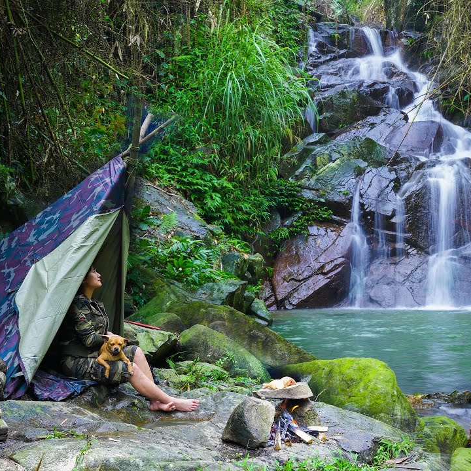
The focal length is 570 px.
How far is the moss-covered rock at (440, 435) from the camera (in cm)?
406.2
